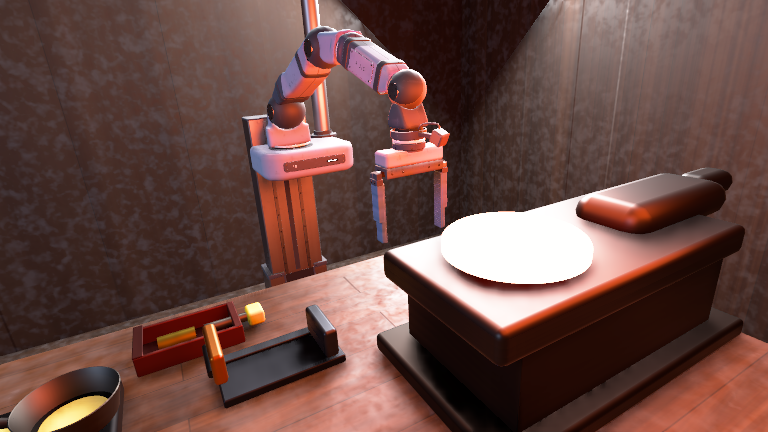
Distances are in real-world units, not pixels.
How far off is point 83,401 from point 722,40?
2.523 m

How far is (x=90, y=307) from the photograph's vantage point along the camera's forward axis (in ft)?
8.174

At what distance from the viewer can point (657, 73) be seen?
2.063m

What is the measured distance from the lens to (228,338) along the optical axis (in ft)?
2.982

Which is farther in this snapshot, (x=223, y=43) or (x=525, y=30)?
(x=525, y=30)

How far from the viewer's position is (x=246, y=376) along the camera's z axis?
0.799 meters

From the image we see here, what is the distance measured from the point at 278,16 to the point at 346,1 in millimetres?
477

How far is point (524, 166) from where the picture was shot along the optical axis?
2950mm

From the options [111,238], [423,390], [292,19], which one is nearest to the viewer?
[423,390]

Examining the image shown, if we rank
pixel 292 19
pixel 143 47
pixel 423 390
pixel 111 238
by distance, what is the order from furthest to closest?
pixel 292 19 → pixel 111 238 → pixel 143 47 → pixel 423 390

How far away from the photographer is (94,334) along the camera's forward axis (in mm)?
2492

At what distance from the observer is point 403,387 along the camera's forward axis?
774mm

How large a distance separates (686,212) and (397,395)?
67.6 cm

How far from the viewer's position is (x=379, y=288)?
44.31 inches

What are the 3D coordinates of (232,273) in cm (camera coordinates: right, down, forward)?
(-104.5, 39.7, 286.0)

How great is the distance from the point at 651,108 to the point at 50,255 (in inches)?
131.35

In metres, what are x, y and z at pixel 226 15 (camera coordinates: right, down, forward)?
(-0.921, -1.172, 2.423)

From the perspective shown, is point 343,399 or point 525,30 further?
point 525,30

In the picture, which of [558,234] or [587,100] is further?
[587,100]

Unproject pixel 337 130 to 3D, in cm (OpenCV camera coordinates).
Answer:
(-33.1, -60.8, 294.9)

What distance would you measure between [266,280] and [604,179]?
200.9 cm

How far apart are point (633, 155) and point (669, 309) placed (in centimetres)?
179.2

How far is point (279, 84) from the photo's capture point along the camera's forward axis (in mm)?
1096
